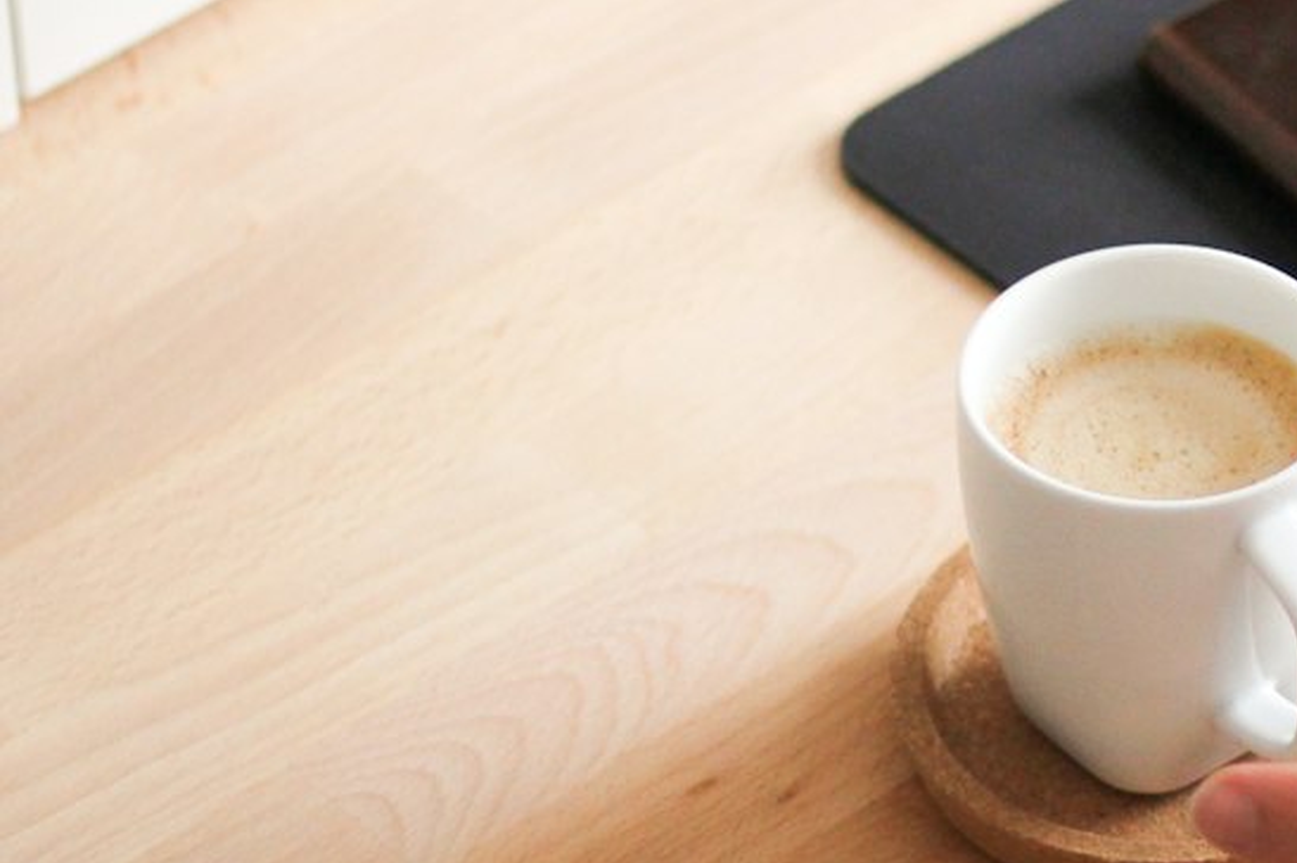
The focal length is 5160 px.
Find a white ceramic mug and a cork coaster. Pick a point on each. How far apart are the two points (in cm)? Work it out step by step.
White ceramic mug: pixel (1165, 572), depth ~ 87.5 cm
Cork coaster: pixel (1075, 800), depth ~ 92.2 cm
Gap in the image plane ~ 4.4 cm
Depth gap = 92.2 - 87.5 = 4.7 cm
Distance = sqrt(gap in the image plane**2 + depth gap**2) = sqrt(4.4**2 + 4.7**2) = 6.4 cm
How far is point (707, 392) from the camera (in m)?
1.000
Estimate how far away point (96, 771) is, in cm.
93.1
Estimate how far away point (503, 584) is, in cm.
96.5
